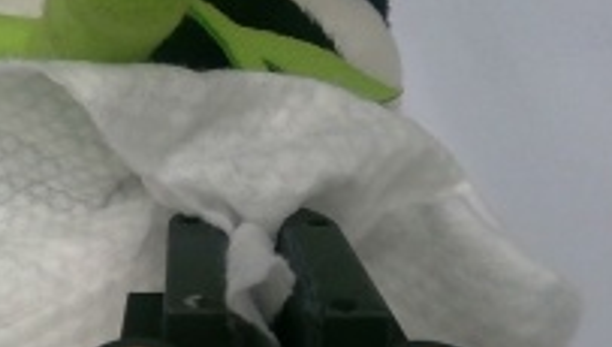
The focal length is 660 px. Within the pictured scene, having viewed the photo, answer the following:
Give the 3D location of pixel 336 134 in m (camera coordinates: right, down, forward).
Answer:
(0.004, -0.005, 0.091)

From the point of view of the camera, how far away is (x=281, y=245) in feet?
0.301

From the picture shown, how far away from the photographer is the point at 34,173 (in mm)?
91

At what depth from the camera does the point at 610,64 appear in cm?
30.9

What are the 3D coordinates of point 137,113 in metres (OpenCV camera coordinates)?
(-0.022, -0.008, 0.085)

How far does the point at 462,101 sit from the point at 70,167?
21.6 centimetres

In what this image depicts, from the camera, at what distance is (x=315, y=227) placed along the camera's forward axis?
0.091m

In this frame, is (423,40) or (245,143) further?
(423,40)

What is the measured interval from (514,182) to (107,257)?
8.01 inches

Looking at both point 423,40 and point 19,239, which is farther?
point 423,40

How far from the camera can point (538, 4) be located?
1.061 ft

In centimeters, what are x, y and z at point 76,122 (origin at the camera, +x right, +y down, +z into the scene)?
(-3.3, -0.8, 9.2)

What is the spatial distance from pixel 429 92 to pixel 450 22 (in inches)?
1.68

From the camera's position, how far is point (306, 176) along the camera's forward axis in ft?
0.297

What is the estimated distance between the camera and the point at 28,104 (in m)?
0.088

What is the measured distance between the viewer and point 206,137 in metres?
0.089

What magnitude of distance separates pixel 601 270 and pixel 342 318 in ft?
0.678

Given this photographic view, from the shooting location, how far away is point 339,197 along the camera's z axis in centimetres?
9.5

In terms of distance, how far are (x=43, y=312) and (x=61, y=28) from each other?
0.154 feet

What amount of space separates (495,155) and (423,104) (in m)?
0.034
